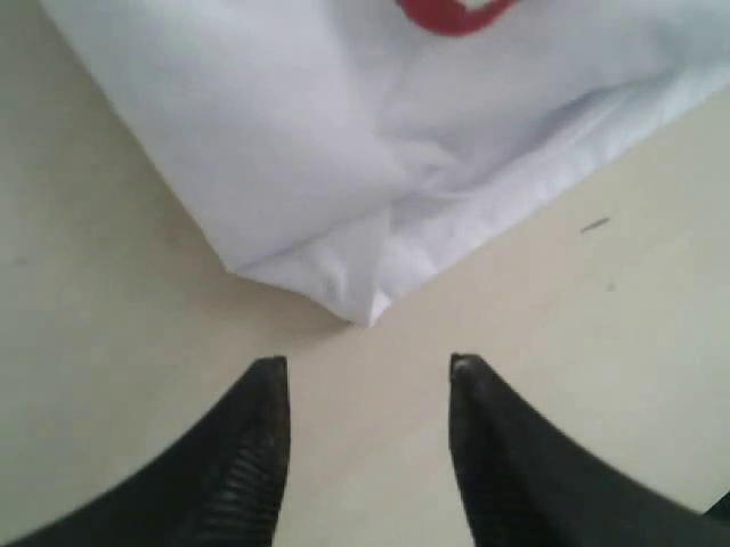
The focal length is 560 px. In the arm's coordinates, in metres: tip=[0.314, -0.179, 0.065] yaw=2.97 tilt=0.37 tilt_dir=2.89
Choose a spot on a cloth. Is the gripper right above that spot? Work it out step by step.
Cloth: at (346, 147)
Where the gripper would land: (297, 283)
Offset right in the image ≈ 0.012 m
Offset up in the image ≈ 0.044 m
Image right, in the arm's axes = (cos(yaw), sin(yaw)) = (cos(2.97), sin(2.97)) = (-0.985, 0.171)
Image up, in the arm's axes = (-sin(yaw), cos(yaw)) = (-0.171, -0.985)
Move = offset right × image right + offset up × image up = 0.012 × (-0.985, 0.171) + 0.044 × (-0.171, -0.985) = (-0.019, -0.041) m
Target = tip + move = (0.314, -0.179) + (-0.019, -0.041) = (0.295, -0.220) m
Distance to move = √((-0.019)² + (-0.041)²) = 0.045 m
Lined up (within 0.02 m)? 0.045 ≥ 0.02, so no
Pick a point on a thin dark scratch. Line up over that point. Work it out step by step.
Thin dark scratch: at (605, 221)
Where the gripper would land: (297, 283)
Offset right in the image ≈ 0.132 m
Offset up in the image ≈ -0.001 m
Image right, in the arm's axes = (cos(yaw), sin(yaw)) = (cos(2.97), sin(2.97)) = (-0.985, 0.171)
Image up, in the arm's axes = (-sin(yaw), cos(yaw)) = (-0.171, -0.985)
Move = offset right × image right + offset up × image up = 0.132 × (-0.985, 0.171) + (-0.001) × (-0.171, -0.985) = (-0.130, 0.024) m
Target = tip + move = (0.314, -0.179) + (-0.130, 0.024) = (0.184, -0.155) m
Distance to move = √((-0.130)² + 0.024²) = 0.132 m
Lined up to begin with (within 0.02 m)? 0.132 ≥ 0.02, so no
